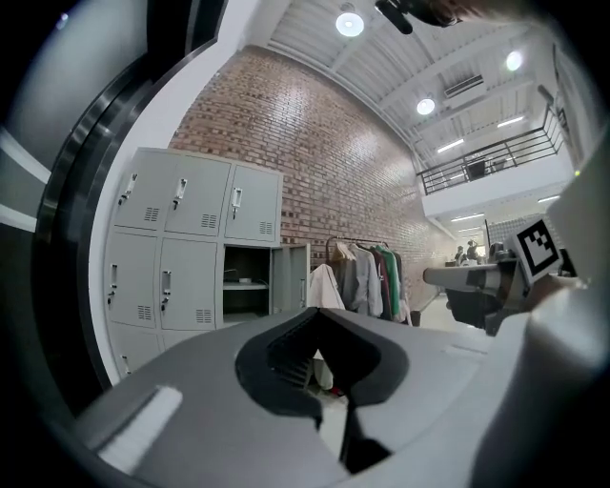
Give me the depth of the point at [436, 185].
2.94 metres, roughly.

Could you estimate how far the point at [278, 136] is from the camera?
Looks like 1.23 metres.

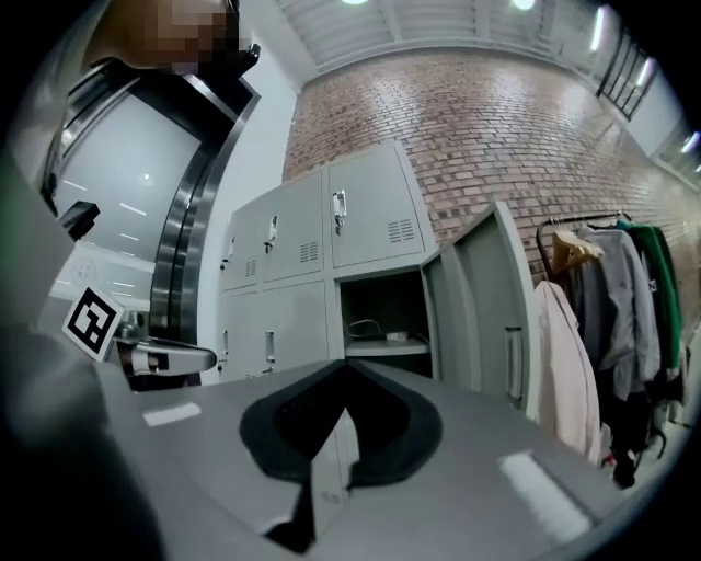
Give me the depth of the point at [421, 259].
0.37 metres, roughly.

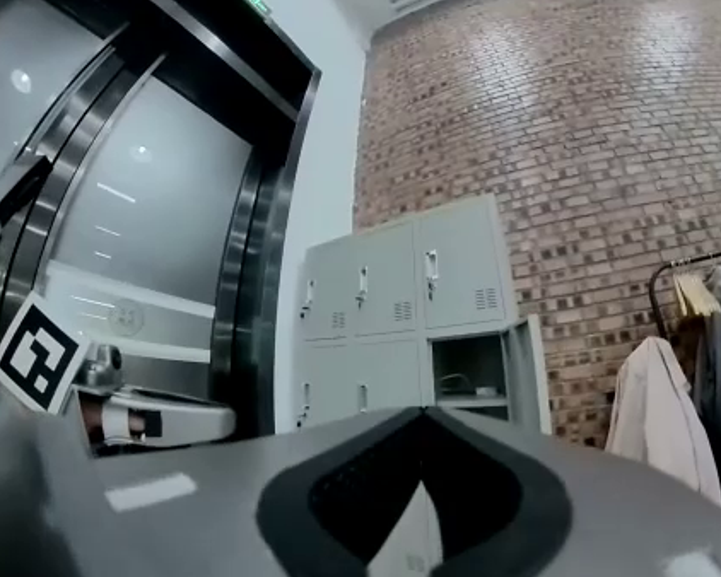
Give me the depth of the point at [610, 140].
0.68 metres, roughly.

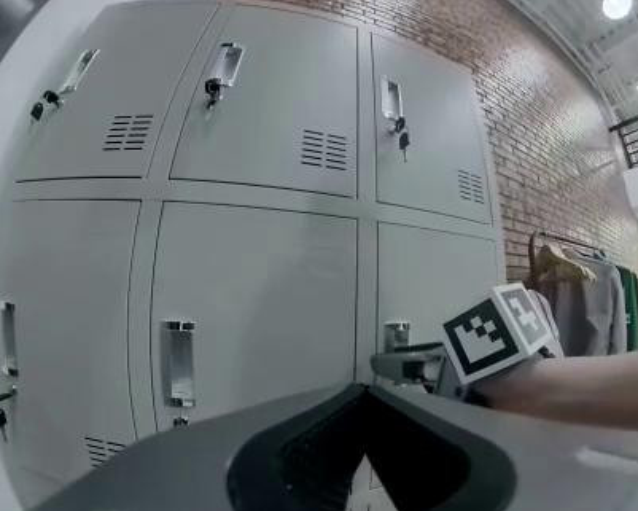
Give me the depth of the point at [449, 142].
0.39 metres, roughly.

